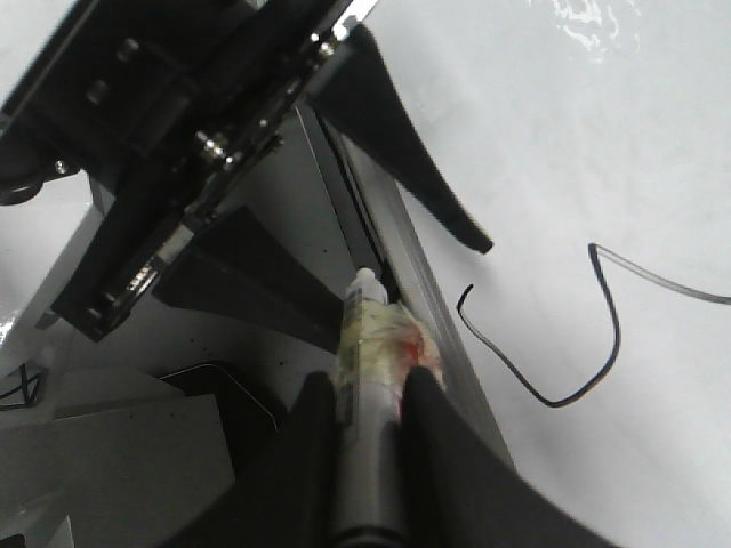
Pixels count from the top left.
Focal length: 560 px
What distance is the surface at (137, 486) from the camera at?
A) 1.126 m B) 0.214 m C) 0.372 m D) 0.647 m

D

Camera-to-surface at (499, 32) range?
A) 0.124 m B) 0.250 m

B

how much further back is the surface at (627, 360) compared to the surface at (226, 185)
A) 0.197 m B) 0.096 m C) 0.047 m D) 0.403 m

C

